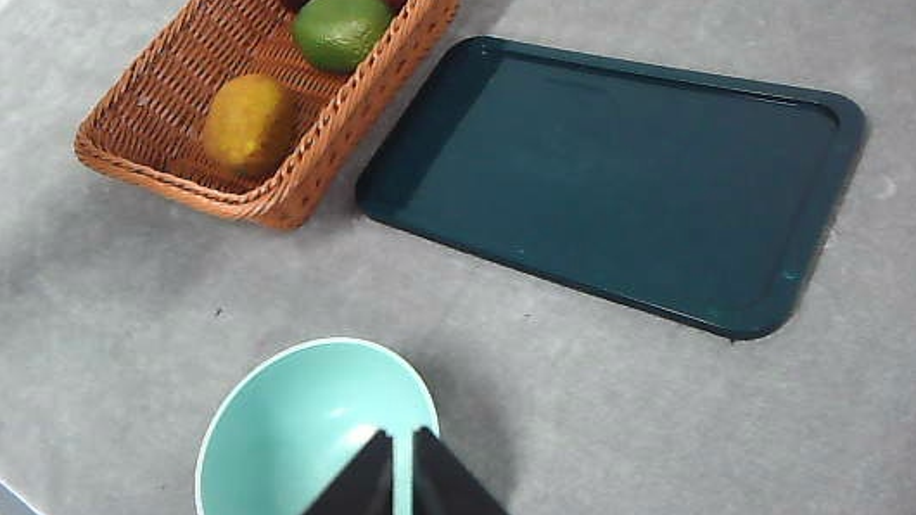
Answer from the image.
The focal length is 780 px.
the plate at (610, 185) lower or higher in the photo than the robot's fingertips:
higher
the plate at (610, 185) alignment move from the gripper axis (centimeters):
12.3 right; 4.8 down
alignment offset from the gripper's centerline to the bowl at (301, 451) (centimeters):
5.2 left; 16.8 down
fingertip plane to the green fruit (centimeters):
44.5
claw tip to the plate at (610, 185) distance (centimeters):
36.1
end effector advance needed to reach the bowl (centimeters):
24.5
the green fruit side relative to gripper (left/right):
left
